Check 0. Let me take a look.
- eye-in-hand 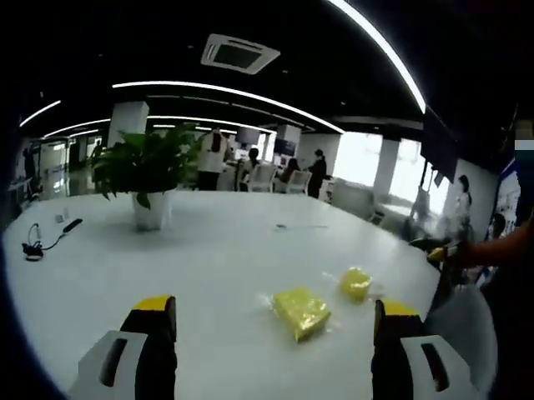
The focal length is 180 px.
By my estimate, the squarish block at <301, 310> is 259 mm from the camera.
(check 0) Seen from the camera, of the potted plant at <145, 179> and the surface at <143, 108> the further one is the surface at <143, 108>.
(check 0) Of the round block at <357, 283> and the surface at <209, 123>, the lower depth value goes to the round block at <357, 283>.
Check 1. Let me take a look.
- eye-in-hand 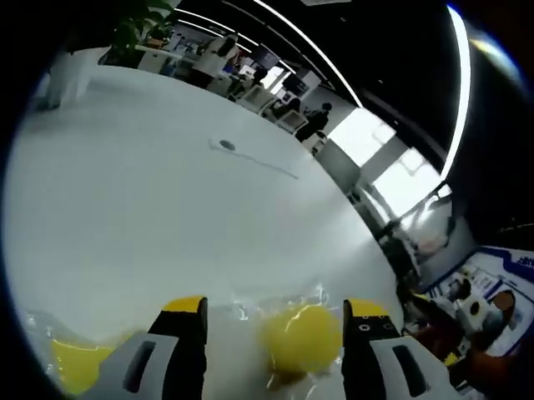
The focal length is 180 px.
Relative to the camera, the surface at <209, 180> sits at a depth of 252 mm.
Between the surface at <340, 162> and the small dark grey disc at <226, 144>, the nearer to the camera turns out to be the small dark grey disc at <226, 144>.
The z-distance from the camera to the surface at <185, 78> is 1742 mm.
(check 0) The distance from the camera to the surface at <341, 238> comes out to 707 mm.
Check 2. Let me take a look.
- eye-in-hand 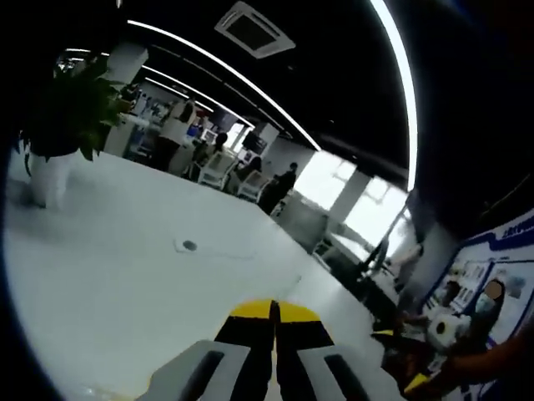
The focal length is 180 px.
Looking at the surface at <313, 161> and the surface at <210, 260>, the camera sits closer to the surface at <210, 260>.
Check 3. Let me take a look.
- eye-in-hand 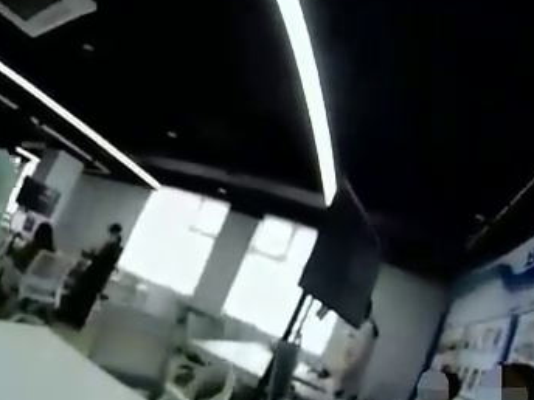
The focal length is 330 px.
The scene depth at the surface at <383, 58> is 1843 mm.
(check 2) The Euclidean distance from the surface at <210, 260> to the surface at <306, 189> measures 5024 mm.
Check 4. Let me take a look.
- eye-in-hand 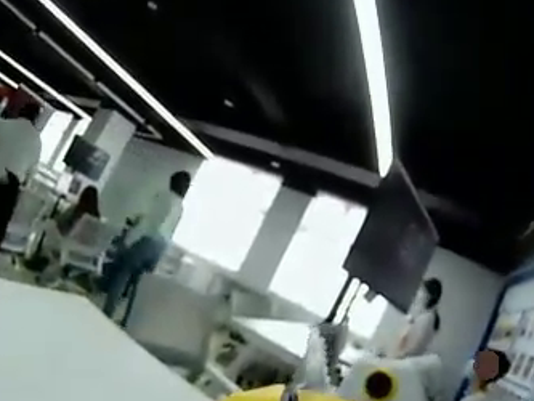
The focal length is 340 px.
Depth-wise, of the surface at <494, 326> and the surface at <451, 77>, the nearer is the surface at <451, 77>.
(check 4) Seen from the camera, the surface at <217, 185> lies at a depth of 5480 mm.
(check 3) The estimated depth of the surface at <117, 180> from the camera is 5722 mm.
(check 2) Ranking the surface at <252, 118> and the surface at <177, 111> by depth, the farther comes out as the surface at <252, 118>.
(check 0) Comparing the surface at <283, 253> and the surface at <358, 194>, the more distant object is the surface at <358, 194>.
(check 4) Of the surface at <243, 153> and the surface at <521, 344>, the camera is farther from the surface at <243, 153>.
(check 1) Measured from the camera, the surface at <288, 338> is 127 mm away.
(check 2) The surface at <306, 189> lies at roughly 5247 mm from the camera.
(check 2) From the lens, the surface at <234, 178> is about 3233 mm away.
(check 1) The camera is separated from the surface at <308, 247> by 314 mm.
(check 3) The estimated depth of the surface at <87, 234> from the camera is 5297 mm.
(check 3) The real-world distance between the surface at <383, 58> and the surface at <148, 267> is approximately 4510 mm.
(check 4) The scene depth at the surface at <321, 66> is 2575 mm.
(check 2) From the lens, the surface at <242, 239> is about 658 mm away.
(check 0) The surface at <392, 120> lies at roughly 2974 mm from the camera.
